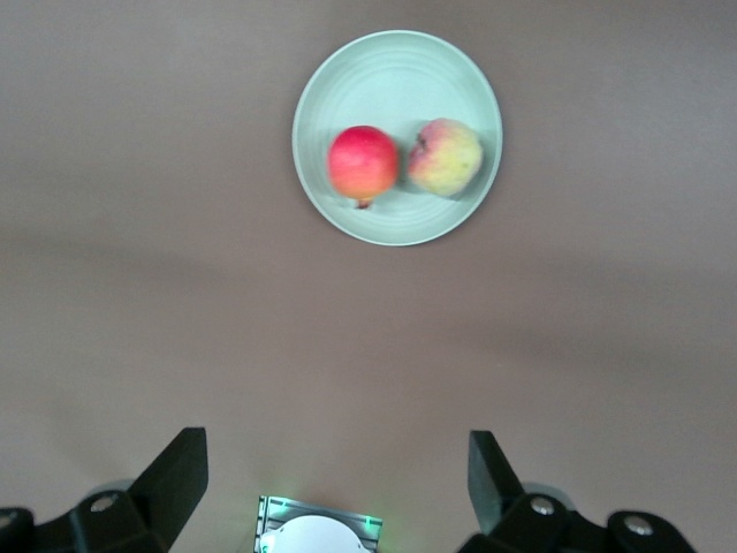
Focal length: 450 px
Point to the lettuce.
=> not found
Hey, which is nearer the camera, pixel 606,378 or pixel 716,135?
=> pixel 716,135
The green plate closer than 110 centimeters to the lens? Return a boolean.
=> true
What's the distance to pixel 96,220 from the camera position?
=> approximately 56.7 centimeters
